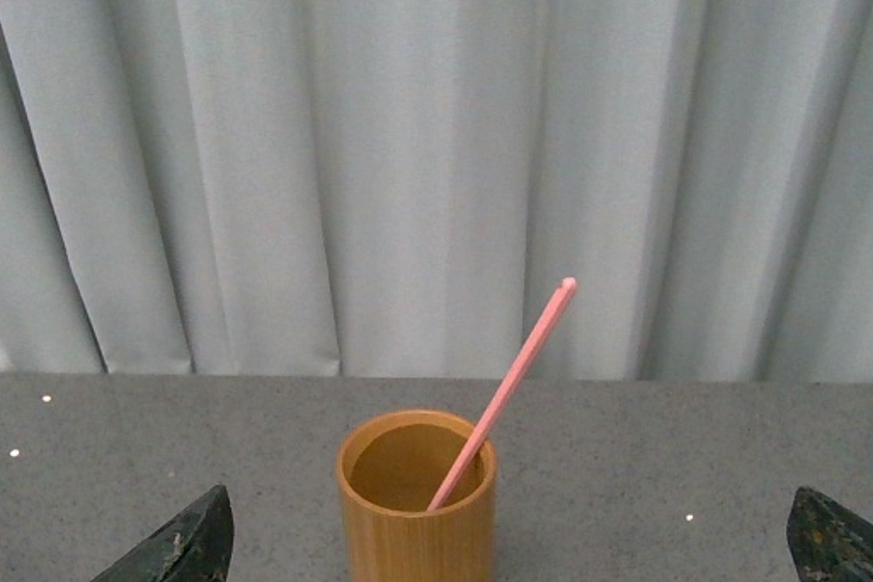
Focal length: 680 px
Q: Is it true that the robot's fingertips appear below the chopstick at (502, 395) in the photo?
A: Yes.
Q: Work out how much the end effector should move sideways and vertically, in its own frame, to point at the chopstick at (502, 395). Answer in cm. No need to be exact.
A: You'd move 2 centimetres to the right and 12 centimetres down.
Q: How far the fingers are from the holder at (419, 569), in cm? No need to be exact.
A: 25 centimetres.
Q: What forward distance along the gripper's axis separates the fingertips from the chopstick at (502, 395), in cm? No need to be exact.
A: 21 centimetres.
